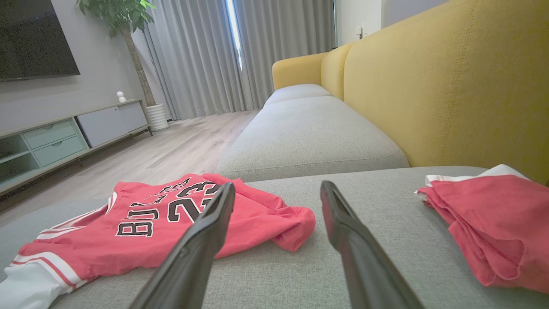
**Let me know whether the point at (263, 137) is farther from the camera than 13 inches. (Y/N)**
Y

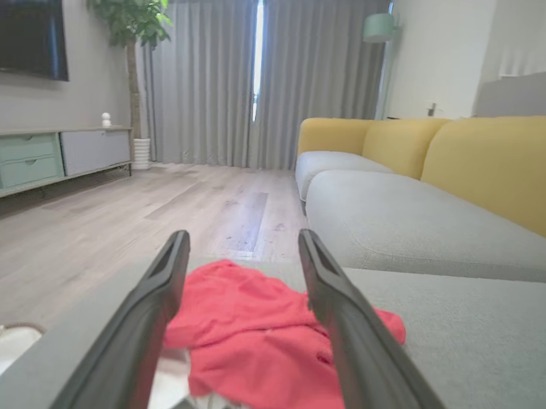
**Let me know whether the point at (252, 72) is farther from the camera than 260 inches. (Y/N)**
N

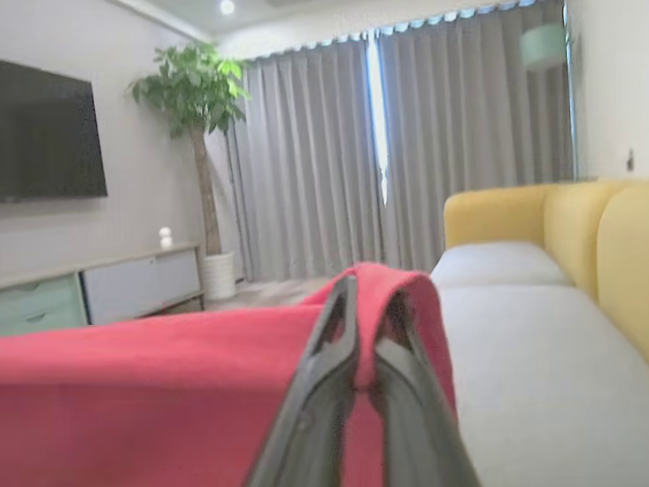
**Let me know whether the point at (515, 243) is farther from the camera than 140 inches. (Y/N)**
N

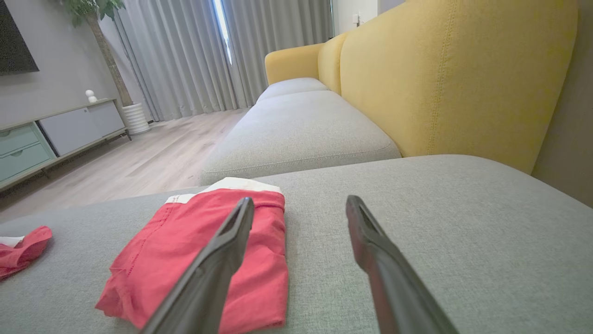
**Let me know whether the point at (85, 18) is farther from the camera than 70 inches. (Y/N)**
Y

